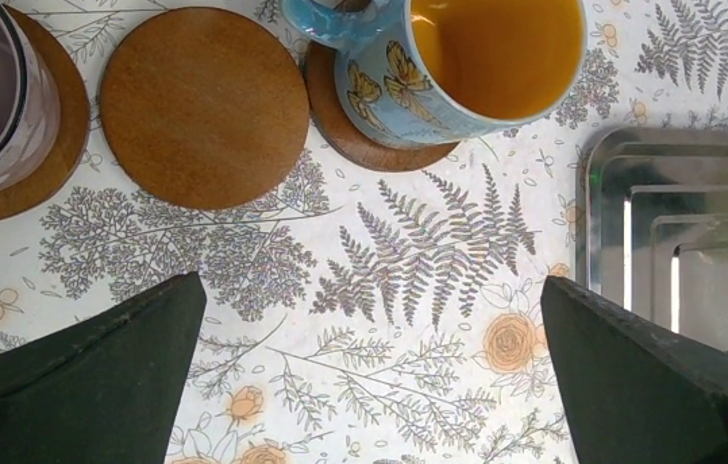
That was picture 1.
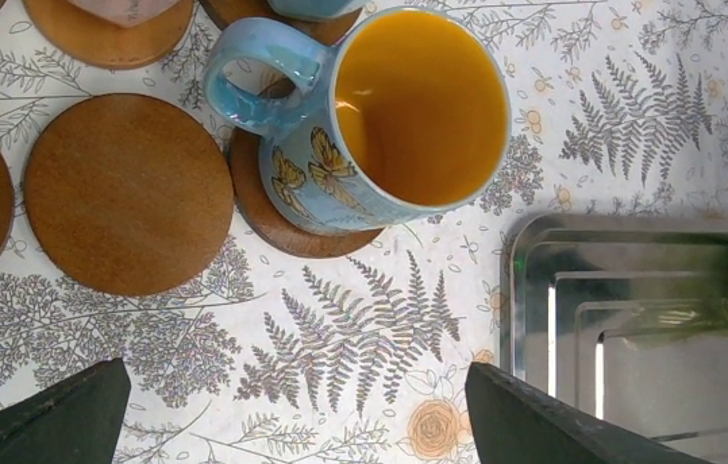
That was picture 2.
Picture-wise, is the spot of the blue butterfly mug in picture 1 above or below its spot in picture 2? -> above
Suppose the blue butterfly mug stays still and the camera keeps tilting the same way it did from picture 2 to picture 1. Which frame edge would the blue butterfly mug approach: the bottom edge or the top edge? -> the top edge
